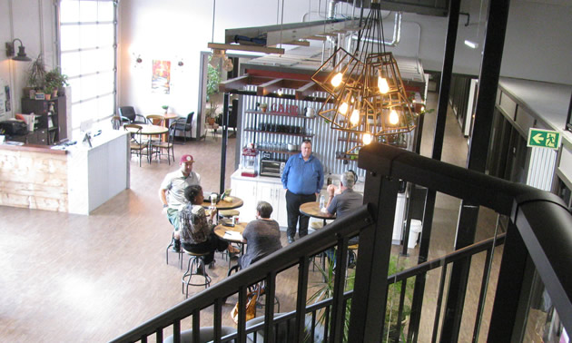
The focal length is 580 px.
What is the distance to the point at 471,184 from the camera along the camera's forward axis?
104cm

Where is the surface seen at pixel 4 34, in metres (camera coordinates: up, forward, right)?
(2.70, 11.33, -5.51)

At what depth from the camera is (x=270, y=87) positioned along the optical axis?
6430 mm

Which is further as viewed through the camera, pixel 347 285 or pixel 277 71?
pixel 277 71

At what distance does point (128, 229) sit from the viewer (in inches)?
353

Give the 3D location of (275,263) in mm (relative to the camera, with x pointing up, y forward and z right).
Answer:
(-238, 1491, -27)

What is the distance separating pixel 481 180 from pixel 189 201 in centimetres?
618

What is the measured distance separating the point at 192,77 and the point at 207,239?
912 centimetres

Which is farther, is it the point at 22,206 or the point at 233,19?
the point at 233,19

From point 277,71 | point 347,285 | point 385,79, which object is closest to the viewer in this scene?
point 347,285

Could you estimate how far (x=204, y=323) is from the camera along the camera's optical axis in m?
6.35

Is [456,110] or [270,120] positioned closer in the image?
[270,120]

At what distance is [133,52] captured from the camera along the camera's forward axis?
1545cm

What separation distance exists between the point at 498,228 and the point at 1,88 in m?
11.7

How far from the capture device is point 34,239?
8.37 m

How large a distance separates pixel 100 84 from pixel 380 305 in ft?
48.6

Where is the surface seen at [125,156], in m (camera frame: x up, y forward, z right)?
(0.28, 10.93, -3.03)

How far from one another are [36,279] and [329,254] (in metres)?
6.07

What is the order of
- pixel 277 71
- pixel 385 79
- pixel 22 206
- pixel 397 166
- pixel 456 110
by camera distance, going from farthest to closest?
pixel 456 110
pixel 22 206
pixel 277 71
pixel 385 79
pixel 397 166

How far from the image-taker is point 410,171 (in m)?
1.12

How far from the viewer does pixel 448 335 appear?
1.62m

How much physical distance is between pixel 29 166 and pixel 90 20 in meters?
6.07

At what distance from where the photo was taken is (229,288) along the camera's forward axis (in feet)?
5.43
